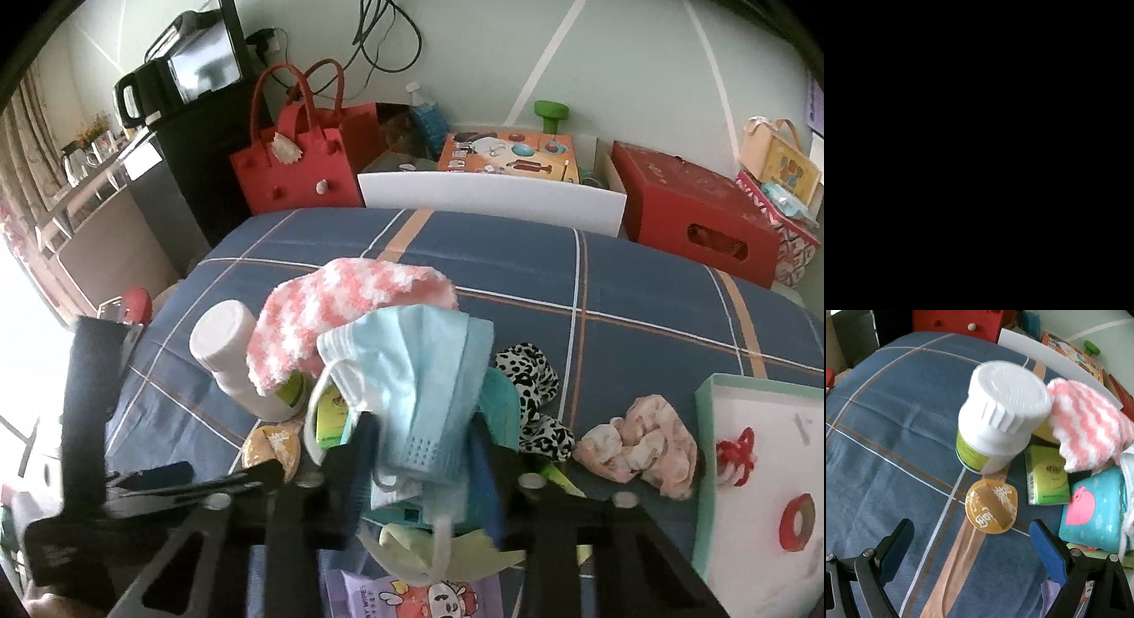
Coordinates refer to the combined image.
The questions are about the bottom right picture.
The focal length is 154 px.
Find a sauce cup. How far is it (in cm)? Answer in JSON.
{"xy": [991, 507], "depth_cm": 13.5}
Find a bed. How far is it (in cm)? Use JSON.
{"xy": [871, 456], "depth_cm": 14.8}
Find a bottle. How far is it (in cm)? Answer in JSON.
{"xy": [1001, 416], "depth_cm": 7.2}
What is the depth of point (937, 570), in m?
0.126
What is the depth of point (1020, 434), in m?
0.086
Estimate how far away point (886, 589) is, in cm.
11.1
